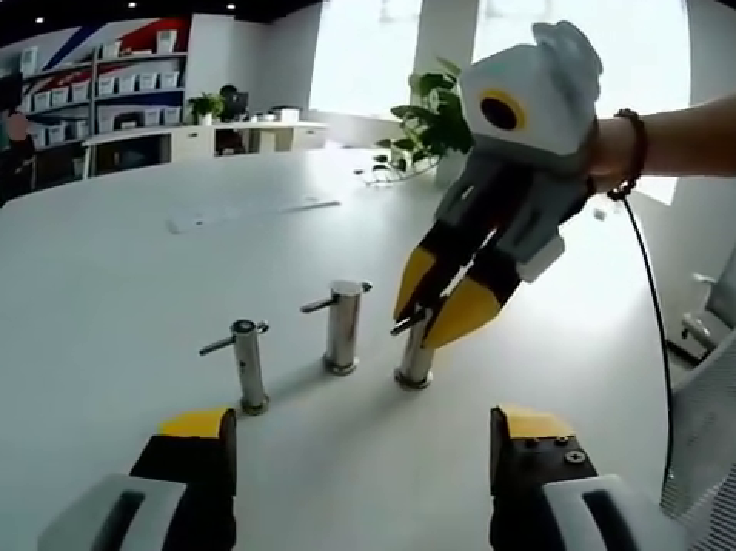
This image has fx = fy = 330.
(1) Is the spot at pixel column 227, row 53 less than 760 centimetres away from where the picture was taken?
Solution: Yep.
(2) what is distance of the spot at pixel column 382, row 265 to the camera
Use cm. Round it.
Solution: 38 centimetres.
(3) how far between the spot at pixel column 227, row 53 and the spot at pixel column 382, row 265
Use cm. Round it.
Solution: 570 centimetres.
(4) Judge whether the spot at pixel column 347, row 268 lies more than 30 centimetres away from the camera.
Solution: Yep.
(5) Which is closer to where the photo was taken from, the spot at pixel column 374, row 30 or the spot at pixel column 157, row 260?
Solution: The spot at pixel column 157, row 260.
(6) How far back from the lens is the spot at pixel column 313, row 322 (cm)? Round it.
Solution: 27 centimetres.
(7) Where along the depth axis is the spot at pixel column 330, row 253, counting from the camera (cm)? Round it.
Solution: 39 centimetres.
